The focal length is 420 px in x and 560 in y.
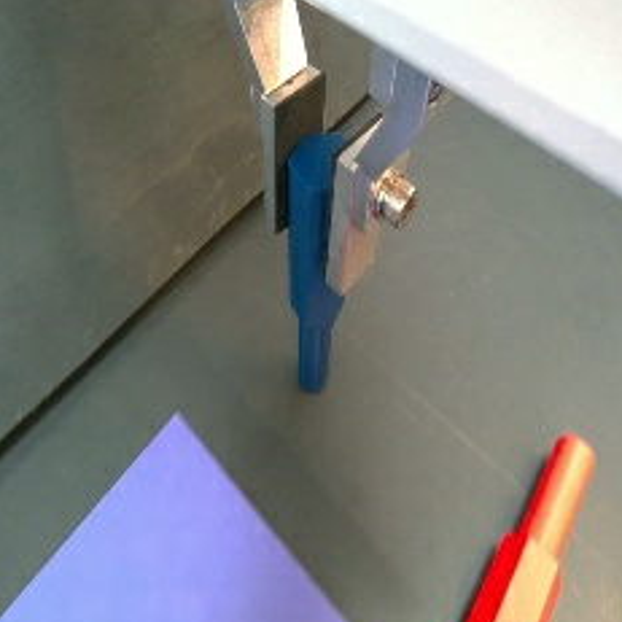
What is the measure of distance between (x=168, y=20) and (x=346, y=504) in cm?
21.0

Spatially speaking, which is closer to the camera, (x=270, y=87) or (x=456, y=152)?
(x=270, y=87)

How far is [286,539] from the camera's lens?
0.578ft

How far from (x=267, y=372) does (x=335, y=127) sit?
162mm

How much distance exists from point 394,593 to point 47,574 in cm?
12.5

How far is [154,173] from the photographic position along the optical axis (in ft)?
0.73

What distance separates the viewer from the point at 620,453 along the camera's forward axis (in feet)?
0.66

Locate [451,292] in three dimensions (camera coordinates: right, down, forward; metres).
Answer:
(0.079, -0.008, 0.242)

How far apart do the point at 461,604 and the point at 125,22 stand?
257 millimetres

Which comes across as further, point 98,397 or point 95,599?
point 98,397

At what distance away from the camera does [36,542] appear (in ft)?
0.56

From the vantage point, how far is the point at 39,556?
0.17m

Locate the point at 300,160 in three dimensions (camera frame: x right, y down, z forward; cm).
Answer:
(-0.4, -4.0, 14.9)

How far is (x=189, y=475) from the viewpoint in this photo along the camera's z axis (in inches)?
5.18

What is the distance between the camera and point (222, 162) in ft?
0.81

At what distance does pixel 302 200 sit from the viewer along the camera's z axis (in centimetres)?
14.9

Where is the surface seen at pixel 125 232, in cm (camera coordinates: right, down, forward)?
(-9.6, -3.0, 21.4)

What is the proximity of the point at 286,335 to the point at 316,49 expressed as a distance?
15.7cm

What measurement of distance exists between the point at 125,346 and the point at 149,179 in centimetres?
6.8

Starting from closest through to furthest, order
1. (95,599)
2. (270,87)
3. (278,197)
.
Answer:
1. (95,599)
2. (270,87)
3. (278,197)

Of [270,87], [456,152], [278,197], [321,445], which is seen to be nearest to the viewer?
[270,87]

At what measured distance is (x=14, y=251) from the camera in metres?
0.18

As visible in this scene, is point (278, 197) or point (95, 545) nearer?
point (95, 545)
